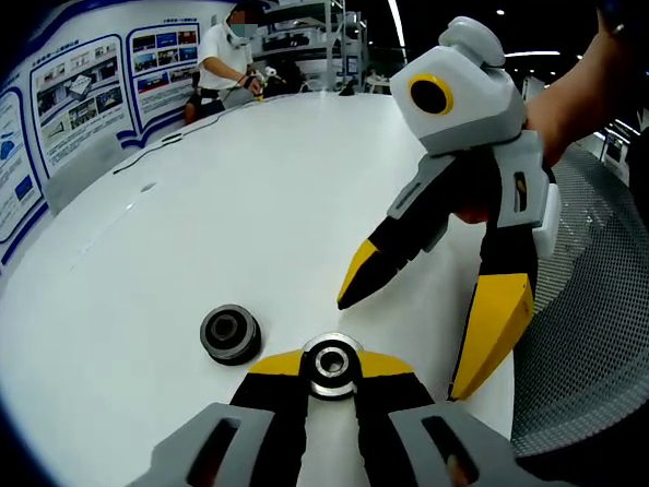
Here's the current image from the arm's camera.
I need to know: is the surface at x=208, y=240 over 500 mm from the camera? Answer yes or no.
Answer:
No.
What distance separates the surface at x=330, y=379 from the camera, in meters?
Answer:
0.113 m.
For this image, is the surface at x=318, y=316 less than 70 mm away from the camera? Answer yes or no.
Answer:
No.
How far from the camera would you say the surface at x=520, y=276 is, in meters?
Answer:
0.059 m.
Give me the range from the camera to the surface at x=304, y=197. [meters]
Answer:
0.293 m.
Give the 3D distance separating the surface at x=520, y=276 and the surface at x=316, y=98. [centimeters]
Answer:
134.9 cm.
